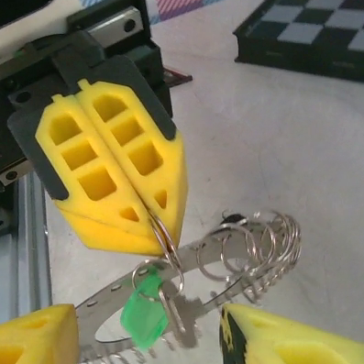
The straight-line distance between the gripper tips and the green-headed key @ 145,311 is 3.7cm.
